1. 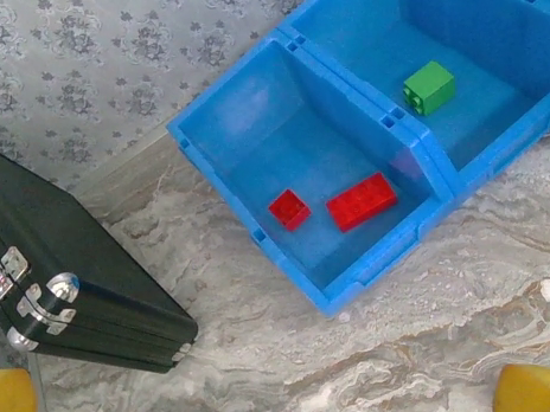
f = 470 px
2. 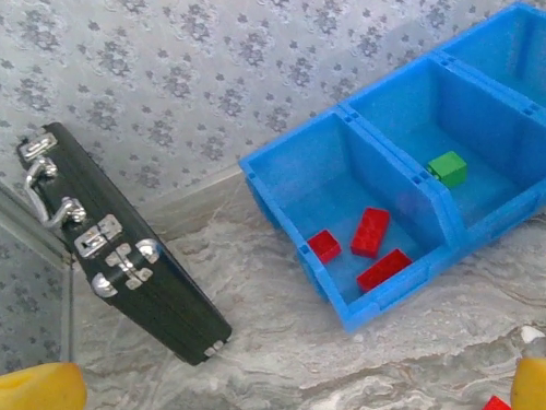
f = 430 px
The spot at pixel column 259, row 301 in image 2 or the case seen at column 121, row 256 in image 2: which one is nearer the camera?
The case seen at column 121, row 256 in image 2
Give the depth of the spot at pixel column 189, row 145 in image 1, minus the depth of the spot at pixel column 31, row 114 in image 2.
-0.133 metres
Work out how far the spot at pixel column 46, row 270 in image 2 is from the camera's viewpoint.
0.706 metres
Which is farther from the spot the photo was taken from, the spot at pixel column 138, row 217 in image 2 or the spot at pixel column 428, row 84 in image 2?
The spot at pixel column 428, row 84 in image 2
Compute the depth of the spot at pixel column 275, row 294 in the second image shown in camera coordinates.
0.547 metres
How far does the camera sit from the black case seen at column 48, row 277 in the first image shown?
0.317 metres
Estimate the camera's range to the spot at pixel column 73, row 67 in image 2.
0.564 metres
